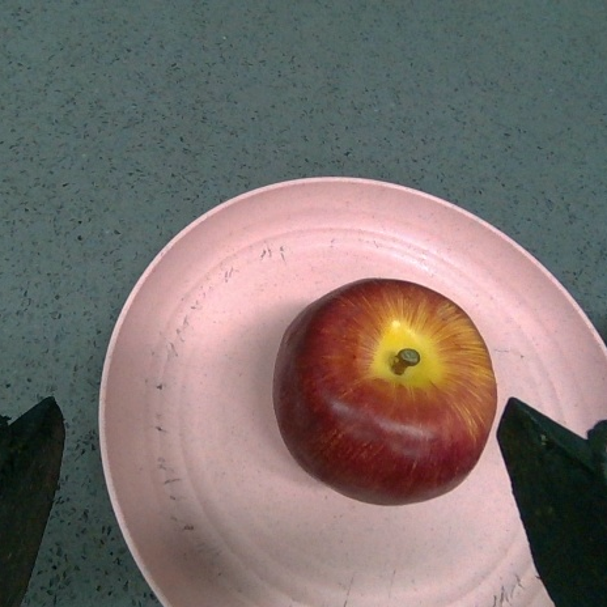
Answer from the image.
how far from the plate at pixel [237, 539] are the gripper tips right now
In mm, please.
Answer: Around 123 millimeters, I'd say.
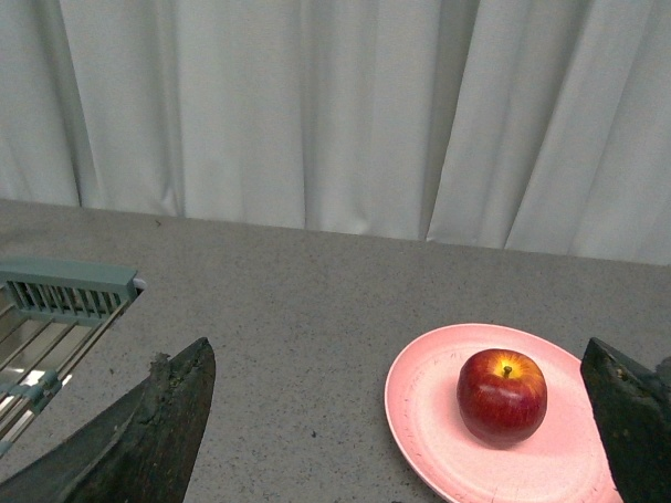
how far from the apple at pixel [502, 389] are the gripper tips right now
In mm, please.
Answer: Around 300 millimeters, I'd say.
